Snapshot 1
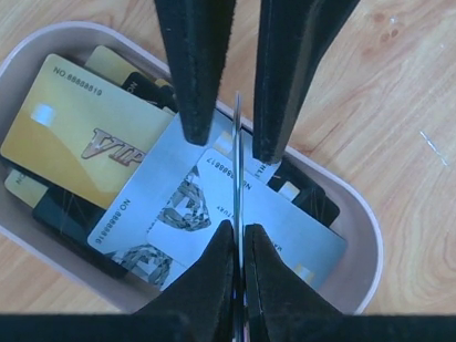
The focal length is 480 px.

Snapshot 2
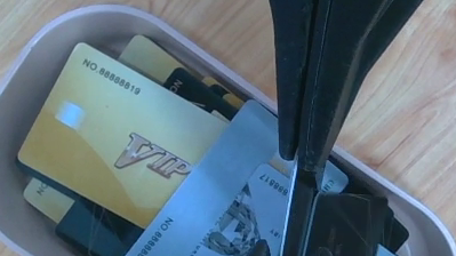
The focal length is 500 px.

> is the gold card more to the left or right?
left
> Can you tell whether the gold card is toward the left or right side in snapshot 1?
left
